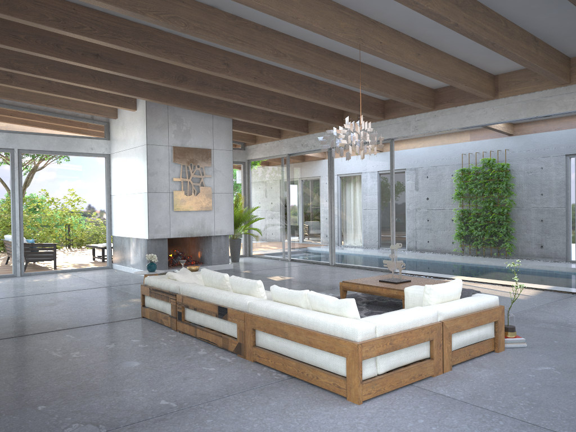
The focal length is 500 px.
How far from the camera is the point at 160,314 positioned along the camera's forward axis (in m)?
5.87

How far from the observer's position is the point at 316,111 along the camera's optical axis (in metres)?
10.5

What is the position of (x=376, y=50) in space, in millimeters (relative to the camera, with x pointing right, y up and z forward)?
(1138, 2134, 6448)

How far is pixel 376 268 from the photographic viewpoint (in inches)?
417

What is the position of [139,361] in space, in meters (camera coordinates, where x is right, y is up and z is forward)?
(-1.33, -1.30, 4.44)

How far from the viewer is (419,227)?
1468cm

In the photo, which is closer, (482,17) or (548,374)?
(548,374)

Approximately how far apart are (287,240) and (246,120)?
3441 millimetres

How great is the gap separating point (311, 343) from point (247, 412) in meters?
0.73

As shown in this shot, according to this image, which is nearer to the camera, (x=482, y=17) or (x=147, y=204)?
(x=482, y=17)

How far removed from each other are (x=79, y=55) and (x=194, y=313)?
464 centimetres

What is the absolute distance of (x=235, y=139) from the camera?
13.2 m

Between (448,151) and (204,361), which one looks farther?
(448,151)

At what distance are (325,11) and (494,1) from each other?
195cm

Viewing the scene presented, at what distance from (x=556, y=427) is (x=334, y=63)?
5902 mm

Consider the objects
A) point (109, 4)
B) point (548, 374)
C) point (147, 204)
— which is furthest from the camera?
point (147, 204)

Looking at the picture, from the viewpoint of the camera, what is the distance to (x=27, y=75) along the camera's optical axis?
8.25 meters

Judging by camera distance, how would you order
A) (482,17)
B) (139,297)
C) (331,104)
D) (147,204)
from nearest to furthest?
(482,17) → (139,297) → (331,104) → (147,204)

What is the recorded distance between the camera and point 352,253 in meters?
11.1

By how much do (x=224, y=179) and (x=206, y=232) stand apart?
1.26 m

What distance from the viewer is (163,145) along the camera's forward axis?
10282mm

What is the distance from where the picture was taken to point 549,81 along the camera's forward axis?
7.60 meters

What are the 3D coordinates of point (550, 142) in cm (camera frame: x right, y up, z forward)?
(618, 174, 1174)
